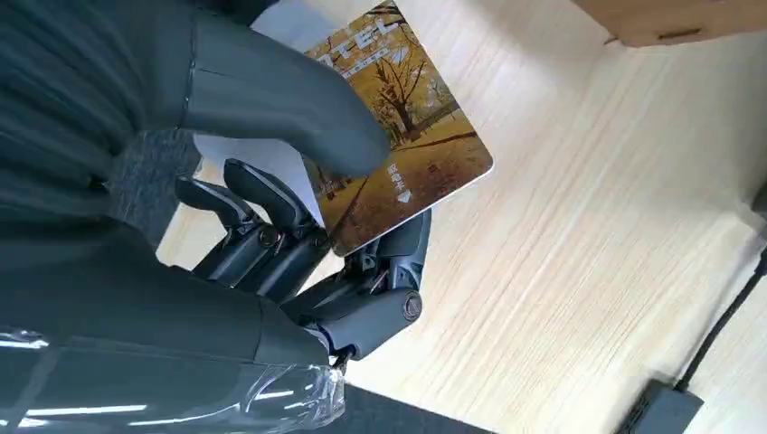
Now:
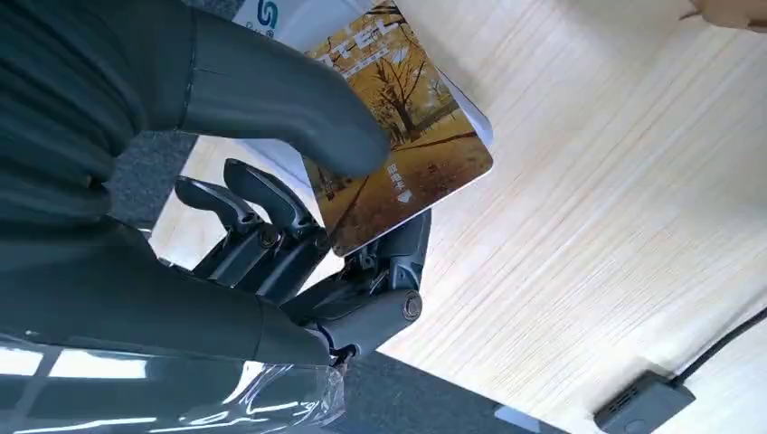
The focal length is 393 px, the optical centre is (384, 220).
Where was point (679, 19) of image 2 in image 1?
[602, 44]
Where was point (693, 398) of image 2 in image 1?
[701, 401]
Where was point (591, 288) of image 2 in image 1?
[581, 299]
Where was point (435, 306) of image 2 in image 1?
[435, 338]
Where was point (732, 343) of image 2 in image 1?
[717, 339]
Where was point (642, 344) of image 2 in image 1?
[639, 353]
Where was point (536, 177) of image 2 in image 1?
[511, 193]
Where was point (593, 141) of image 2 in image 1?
[555, 154]
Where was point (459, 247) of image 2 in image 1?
[451, 270]
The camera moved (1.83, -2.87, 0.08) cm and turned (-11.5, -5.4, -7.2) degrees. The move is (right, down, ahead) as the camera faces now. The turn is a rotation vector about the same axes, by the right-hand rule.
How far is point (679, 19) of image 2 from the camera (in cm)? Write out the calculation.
Same point in image 1: (602, 44)
Lens distortion: small
With the camera's turn undone = (602, 44) rotated by (11.5, 5.4, 7.2) degrees = (714, -39)
Disparity in y = -39 - 19 = -58 px
Pixels from centre = -39 - 220 = -259 px
Depth = (focal length * move down - pixels from centre * move ahead) / disparity = (393 * (-2.87) - (-259) * 0.08) / (-58) = (-1127.91 - (-20.72)) / (-58) = -1107.19 / (-58) = 19.1 cm
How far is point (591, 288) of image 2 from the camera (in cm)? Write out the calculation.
Same point in image 1: (581, 299)
Lens distortion: small
With the camera's turn undone = (581, 299) rotated by (11.5, 5.4, 7.2) degrees = (617, 248)
Disparity in y = 248 - 288 = -40 px
Pixels from centre = 248 - 220 = 28 px
Depth = (focal length * move down - pixels from centre * move ahead) / disparity = (393 * (-2.87) - 28 * 0.08) / (-40) = (-1127.91 - 2.24) / (-40) = -1130.15 / (-40) = 28.3 cm
